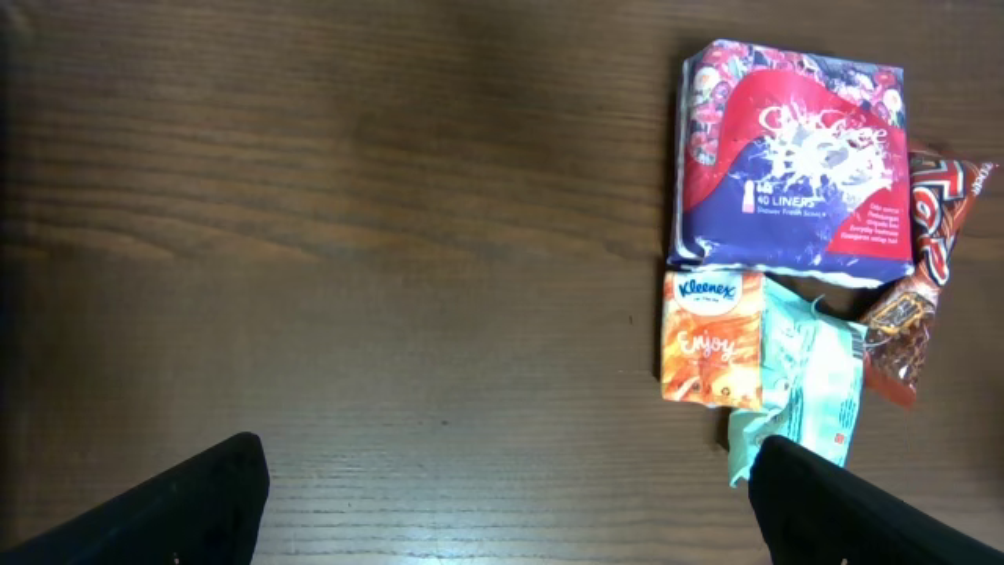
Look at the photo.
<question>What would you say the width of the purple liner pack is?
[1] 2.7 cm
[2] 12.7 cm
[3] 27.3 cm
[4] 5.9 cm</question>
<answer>2</answer>
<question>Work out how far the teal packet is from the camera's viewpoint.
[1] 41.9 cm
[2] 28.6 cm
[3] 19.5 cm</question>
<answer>2</answer>
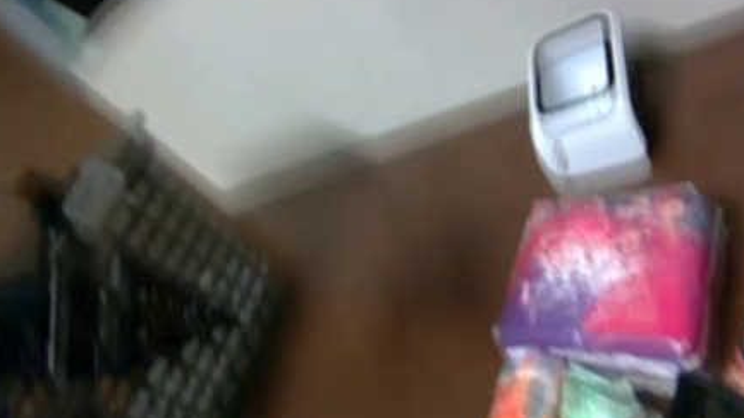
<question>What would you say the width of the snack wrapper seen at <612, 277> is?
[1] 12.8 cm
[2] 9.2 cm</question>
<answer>1</answer>
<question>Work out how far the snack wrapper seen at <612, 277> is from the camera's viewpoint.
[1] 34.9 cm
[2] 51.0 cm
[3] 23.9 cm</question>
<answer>1</answer>
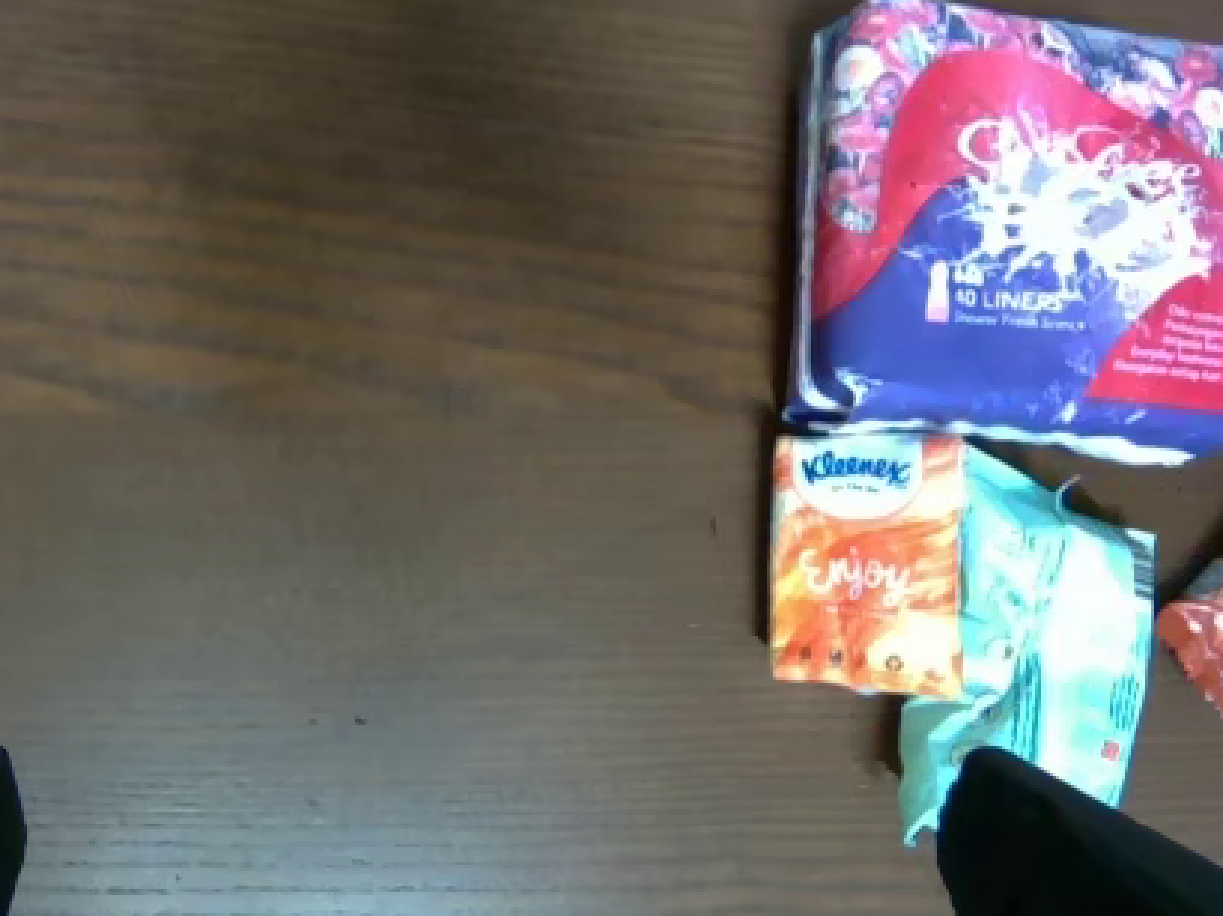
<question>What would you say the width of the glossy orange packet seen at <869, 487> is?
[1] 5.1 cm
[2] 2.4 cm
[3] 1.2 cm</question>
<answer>1</answer>
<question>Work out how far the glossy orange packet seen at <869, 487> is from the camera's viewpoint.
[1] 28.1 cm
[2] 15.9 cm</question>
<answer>1</answer>
